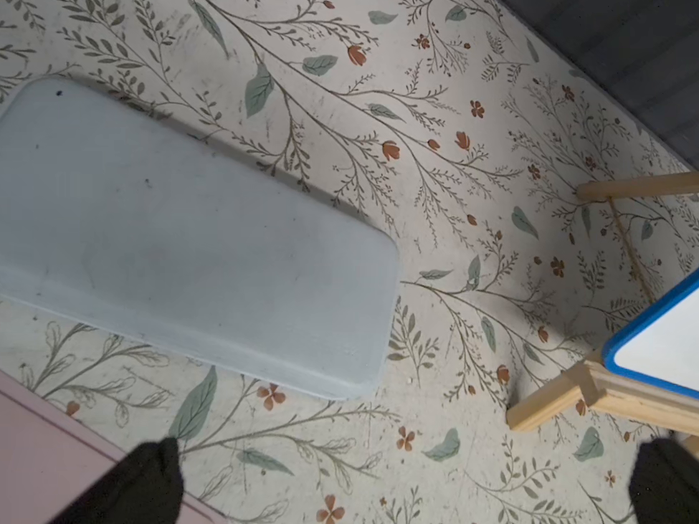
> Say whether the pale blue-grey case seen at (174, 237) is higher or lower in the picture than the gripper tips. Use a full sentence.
In the picture, the pale blue-grey case seen at (174, 237) appears higher than the gripper tips.
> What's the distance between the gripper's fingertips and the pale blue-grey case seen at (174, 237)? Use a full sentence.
The Euclidean distance from the gripper fingertips to the pale blue-grey case is 164 mm.
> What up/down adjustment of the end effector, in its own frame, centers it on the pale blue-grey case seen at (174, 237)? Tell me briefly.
Shift 29 mm down.
